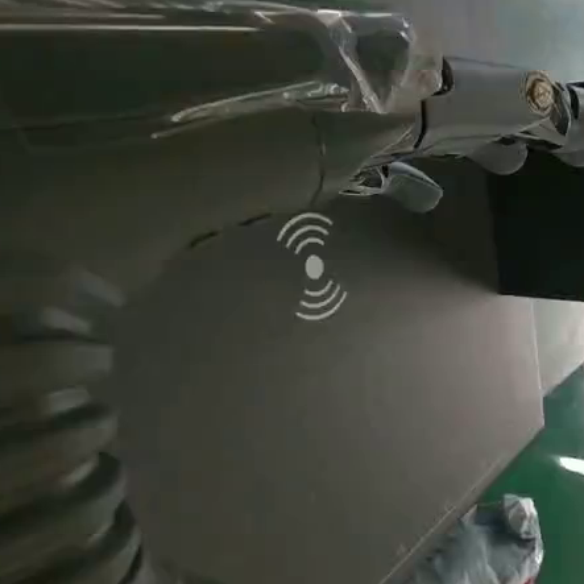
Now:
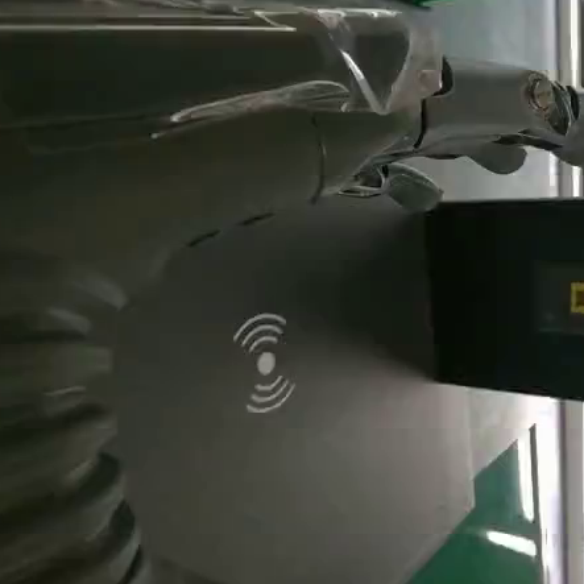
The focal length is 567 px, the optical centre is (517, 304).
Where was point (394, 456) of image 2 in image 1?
[458, 372]
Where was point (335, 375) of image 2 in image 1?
[390, 283]
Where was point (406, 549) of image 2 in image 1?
[475, 466]
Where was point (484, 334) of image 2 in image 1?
[549, 239]
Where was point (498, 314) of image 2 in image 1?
[564, 216]
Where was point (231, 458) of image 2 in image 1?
[284, 367]
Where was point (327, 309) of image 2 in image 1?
[377, 211]
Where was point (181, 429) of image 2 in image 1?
[227, 335]
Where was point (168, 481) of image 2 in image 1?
[218, 390]
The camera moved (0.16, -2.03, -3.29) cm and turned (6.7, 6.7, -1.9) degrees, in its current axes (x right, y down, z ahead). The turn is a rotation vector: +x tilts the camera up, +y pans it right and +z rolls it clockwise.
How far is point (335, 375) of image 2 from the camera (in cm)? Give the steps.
Match in image 1: (390, 283)
Lens distortion: small
Without the rotation = (390, 283) rotated by (-6.7, -6.7, 1.9) degrees = (317, 344)
Parallax in y = 344 - 375 = -31 px
Pixels from centre = 344 - 304 = 40 px
Depth = (focal length * move down - pixels from centre * move ahead) / parallax = (567 * (-2.03) - 40 * (-3.29)) / (-31) = (-1151.01 - (-131.6)) / (-31) = -1019.41 / (-31) = 32.9 cm
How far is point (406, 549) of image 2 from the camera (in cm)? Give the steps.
Match in image 1: (475, 466)
Lens distortion: small
Without the rotation = (475, 466) rotated by (-6.7, -6.7, 1.9) degrees = (397, 541)
Parallax in x = 397 - 406 = -9 px, too small to triangulate
Depth by eye: about 41.0 cm
